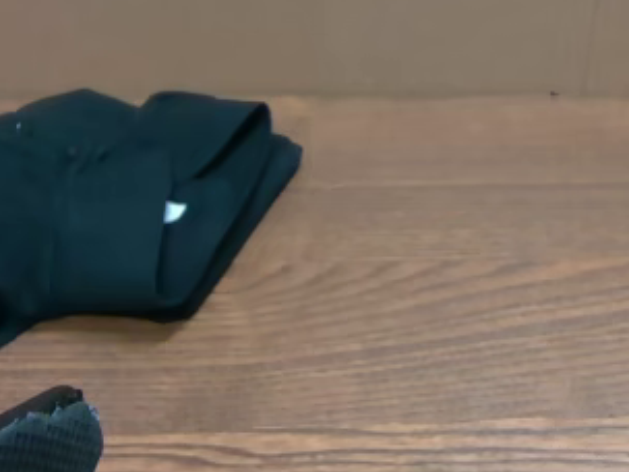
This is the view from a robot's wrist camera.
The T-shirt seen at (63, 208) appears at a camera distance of 39.9 cm.
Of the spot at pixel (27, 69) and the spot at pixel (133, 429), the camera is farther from the spot at pixel (27, 69).
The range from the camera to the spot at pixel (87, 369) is 35.2 cm.
